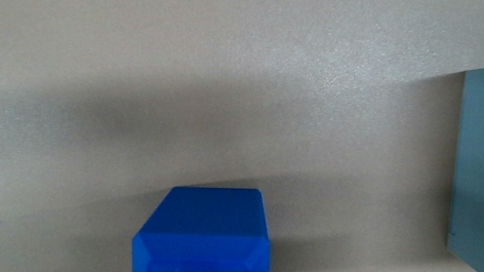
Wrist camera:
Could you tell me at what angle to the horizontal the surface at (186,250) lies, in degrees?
45°.

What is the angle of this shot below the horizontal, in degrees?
85°.

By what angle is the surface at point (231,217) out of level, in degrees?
90°.

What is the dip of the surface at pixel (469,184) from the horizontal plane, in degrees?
88°.

